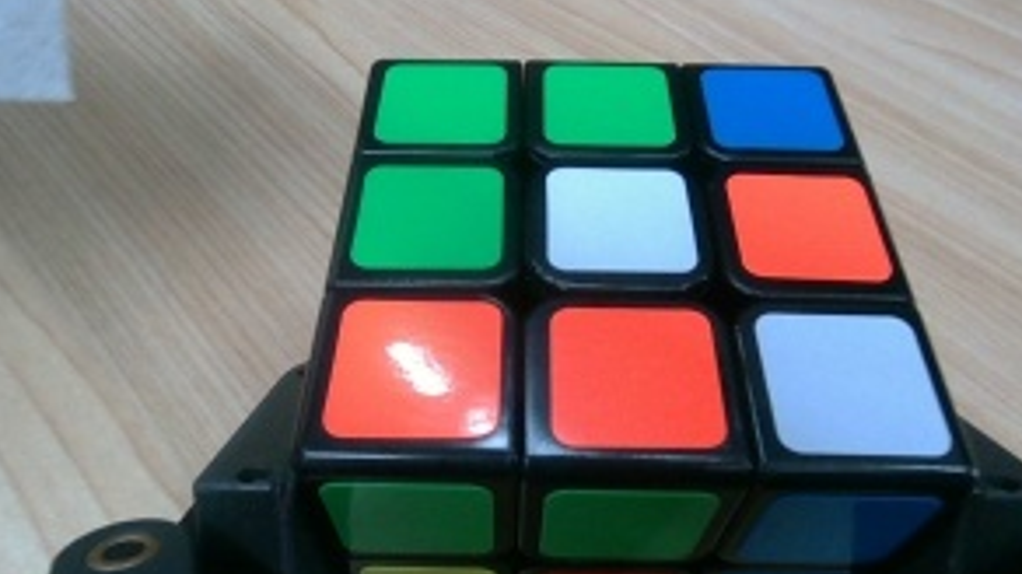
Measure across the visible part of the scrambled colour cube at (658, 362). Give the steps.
Physical size ≈ 5.1 cm
Opposite edges: (318, 356), (937, 368)
Size in pixels = √((937 − 318)² + (368 − 356)²) = 619 px
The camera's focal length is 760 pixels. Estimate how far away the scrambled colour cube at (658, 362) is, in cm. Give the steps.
Depth = focal length × physical size ÷ size in pixels = 760 × 5.1 ÷ 619 = 6.3 cm
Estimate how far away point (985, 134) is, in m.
0.174
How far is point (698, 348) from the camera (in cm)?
6.2
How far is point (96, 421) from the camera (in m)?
0.129
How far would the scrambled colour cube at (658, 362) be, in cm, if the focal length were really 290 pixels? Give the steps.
Depth = focal length × physical size ÷ size in pixels = 290 × 5.1 ÷ 619 = 2.4 cm
